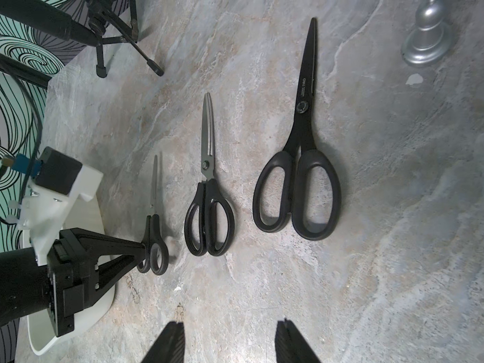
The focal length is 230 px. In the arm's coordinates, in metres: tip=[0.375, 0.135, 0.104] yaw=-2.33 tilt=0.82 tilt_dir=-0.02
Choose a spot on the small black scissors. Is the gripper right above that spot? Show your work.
Small black scissors: pixel (152, 241)
Going straight down, the gripper lands at: (304, 285)
Offset right in the picture: about -0.177 m
Offset up in the picture: about 0.025 m
Picture right, in the arm's axes = (cos(yaw), sin(yaw)) = (cos(-2.33), sin(-2.33)) = (-0.688, -0.725)
Picture up, in the arm's axes = (-sin(yaw), cos(yaw)) = (0.725, -0.688)
Move = offset right * picture right + offset up * picture up = -0.177 * (-0.688, -0.725) + 0.025 * (0.725, -0.688) = (0.140, 0.111) m
Goal = tip + move = (0.375, 0.135) + (0.140, 0.111) = (0.515, 0.246) m
Distance to move = sqrt(0.140^2 + 0.111^2) = 0.179 m
Lined up (within 0.02 m)? 0.179 >= 0.02, so no
